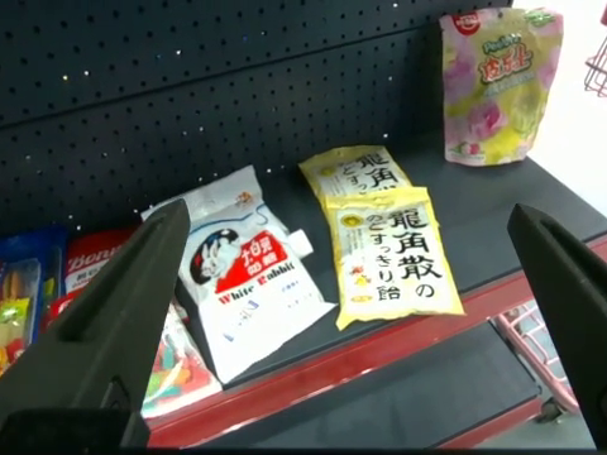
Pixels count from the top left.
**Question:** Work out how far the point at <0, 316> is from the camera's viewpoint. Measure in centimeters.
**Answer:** 44.4 centimeters or so.

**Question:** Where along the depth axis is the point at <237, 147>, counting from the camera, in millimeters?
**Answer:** About 568 millimeters from the camera.

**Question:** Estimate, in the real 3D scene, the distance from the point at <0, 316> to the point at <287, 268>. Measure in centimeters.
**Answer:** ~30.4 centimeters

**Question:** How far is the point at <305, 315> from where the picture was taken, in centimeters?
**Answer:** It's roughly 43.4 centimeters from the lens.

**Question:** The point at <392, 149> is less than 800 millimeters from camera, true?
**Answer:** Yes.

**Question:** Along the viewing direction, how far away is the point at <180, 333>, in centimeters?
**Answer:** The depth is 41.8 centimeters.

